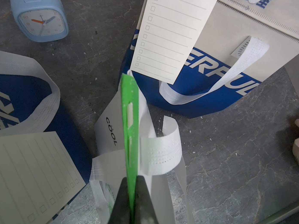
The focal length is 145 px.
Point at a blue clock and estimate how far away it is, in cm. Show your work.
Pixel: (40, 10)
Opposite edges: (14, 17), (61, 4)
Apparent size = sqrt((61 - 14)**2 + (17 - 4)**2) = 49 px
True size ~ 9.2 cm
Distance = focal length * true size / apparent size = 145 * 9.2 / 49 = 27.2 cm
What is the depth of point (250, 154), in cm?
39.3
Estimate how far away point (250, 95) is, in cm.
43.8
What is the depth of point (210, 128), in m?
0.386
